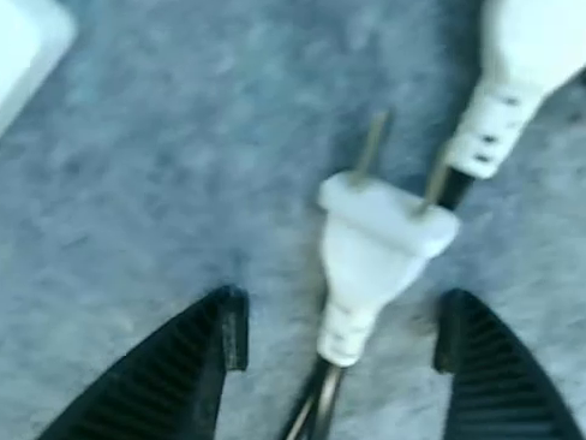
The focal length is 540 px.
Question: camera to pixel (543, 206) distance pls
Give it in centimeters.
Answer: 10.6 cm

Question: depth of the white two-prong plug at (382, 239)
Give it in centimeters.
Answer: 10.1 cm

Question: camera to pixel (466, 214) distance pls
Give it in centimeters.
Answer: 10.7 cm

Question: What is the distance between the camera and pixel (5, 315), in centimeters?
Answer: 11.7 cm

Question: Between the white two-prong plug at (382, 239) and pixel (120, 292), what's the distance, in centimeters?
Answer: 5.6 cm

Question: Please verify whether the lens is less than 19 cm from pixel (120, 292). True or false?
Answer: true

